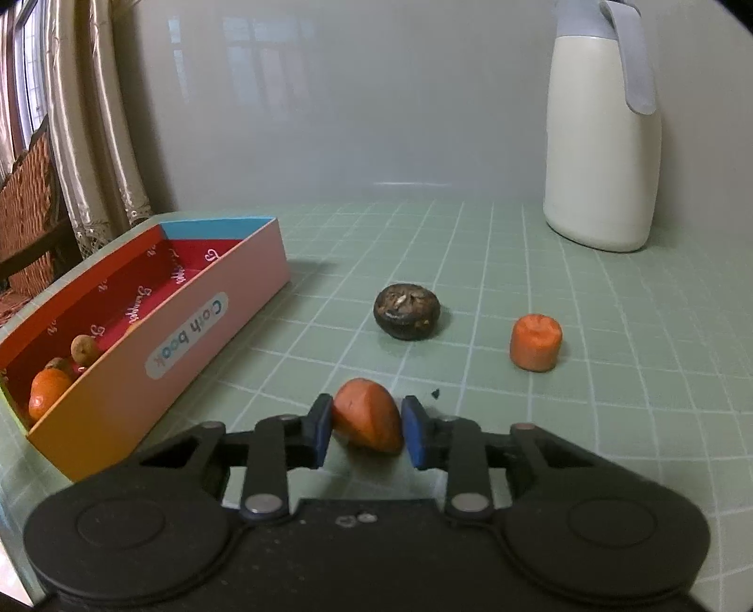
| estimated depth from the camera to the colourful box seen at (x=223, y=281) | 22cm |
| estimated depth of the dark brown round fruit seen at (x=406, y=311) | 21cm |
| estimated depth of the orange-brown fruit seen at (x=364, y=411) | 13cm |
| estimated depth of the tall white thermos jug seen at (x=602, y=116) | 21cm |
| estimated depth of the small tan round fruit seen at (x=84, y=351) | 21cm |
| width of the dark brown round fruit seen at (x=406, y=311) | 4cm |
